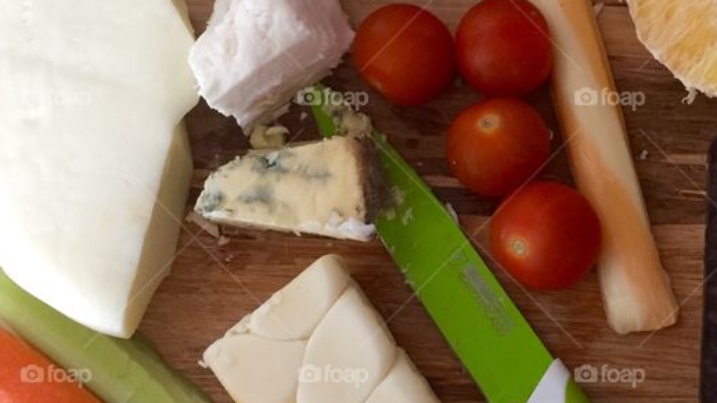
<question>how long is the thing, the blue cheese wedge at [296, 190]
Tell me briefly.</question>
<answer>About 2.1 in.</answer>
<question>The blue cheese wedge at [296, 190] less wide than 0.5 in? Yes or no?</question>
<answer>no</answer>
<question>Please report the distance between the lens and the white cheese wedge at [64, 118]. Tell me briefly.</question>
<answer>Close to 19.1 in.</answer>
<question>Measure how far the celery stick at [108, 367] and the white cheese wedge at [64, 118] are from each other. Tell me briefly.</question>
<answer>Just about 3.0 in.</answer>
